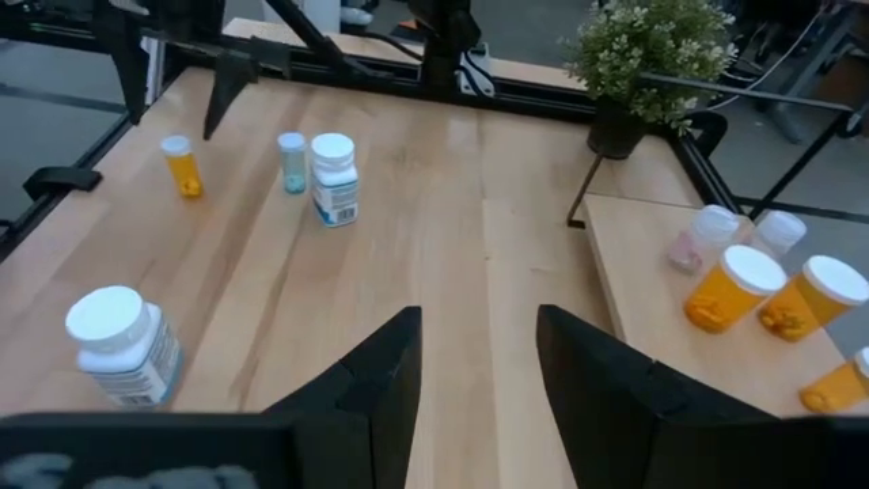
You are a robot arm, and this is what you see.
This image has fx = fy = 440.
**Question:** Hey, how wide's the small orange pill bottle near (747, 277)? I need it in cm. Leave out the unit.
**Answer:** 4.3

